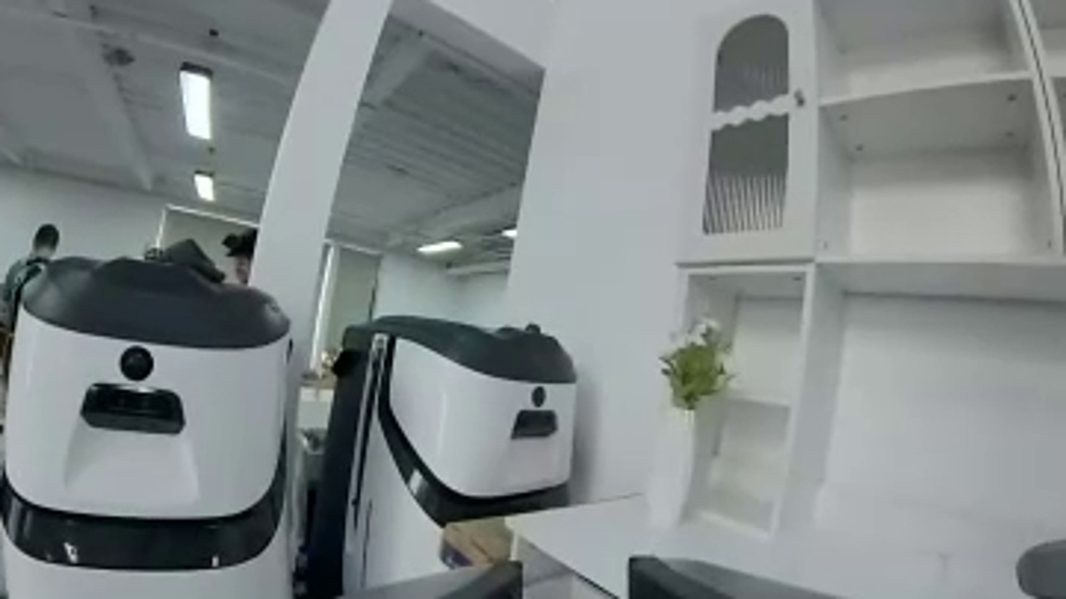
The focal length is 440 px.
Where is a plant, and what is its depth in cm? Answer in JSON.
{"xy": [698, 370], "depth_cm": 74.8}
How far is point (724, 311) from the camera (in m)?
1.033
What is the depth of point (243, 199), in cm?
441.5
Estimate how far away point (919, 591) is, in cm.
52.3
